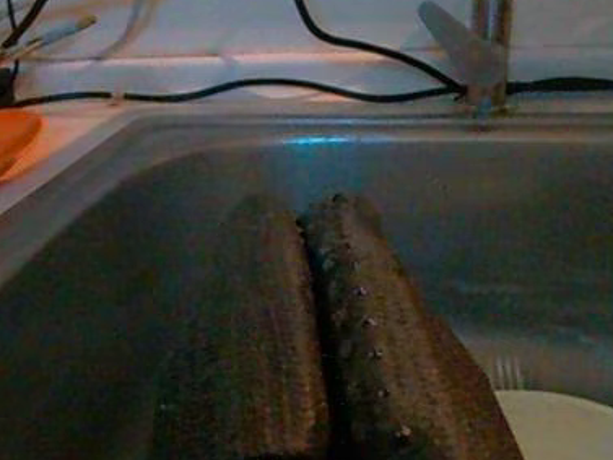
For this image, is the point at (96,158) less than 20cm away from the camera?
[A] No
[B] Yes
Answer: [A]
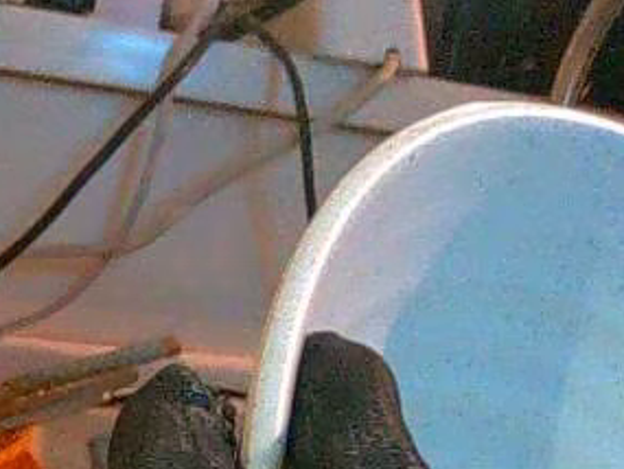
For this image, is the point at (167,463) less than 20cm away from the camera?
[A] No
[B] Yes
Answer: [B]
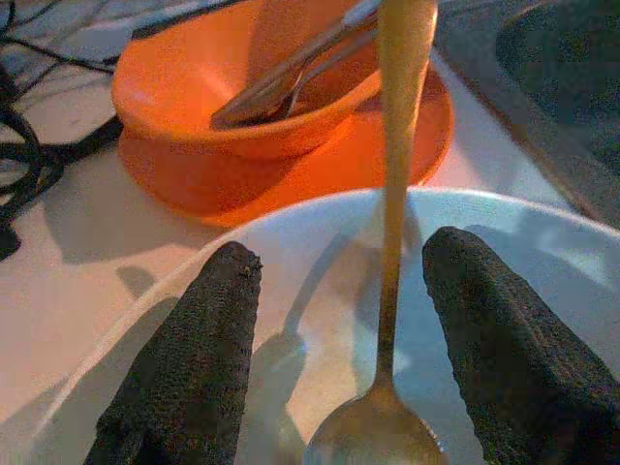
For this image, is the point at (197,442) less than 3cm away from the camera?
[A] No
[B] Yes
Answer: [A]
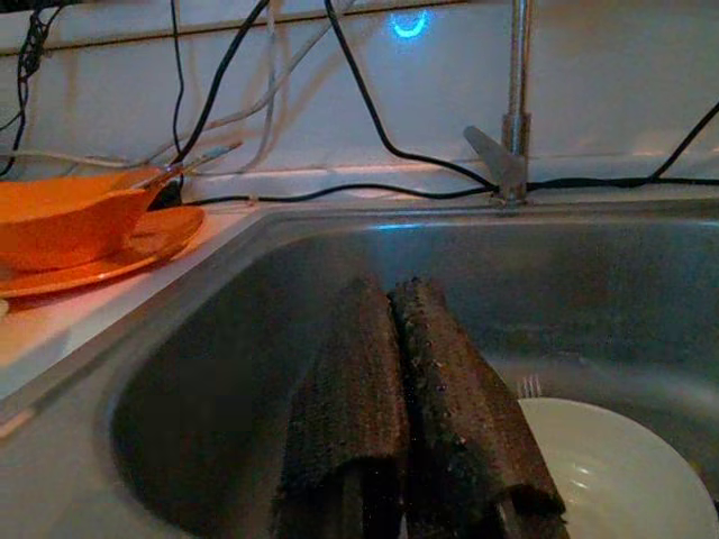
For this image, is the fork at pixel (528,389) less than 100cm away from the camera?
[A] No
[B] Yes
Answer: [B]
